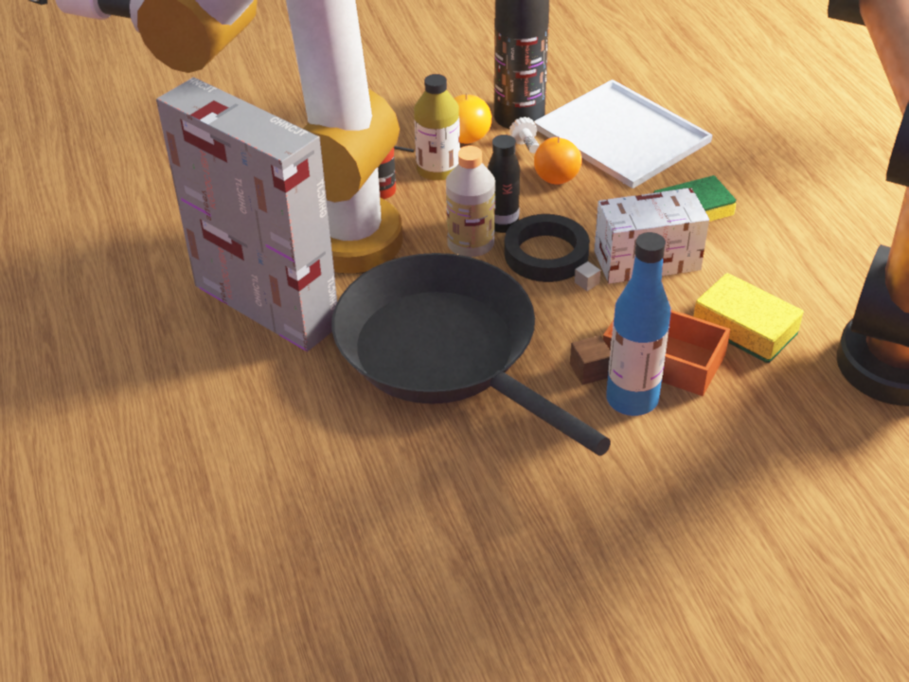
- Which is closer: the bottle at column 640, row 332, the box at column 655, row 216?
- The bottle
- Which is closer: the tray at column 624, row 133, the cube at column 590, row 359?
- The cube
- Which is closer: the surface at column 404, row 142, the surface at column 679, row 487?
- The surface at column 679, row 487
- Which is closer: the surface at column 263, row 152, the surface at column 129, row 271?
- The surface at column 263, row 152
- Which is closer: the surface at column 675, row 132, the surface at column 454, row 367?
- The surface at column 454, row 367
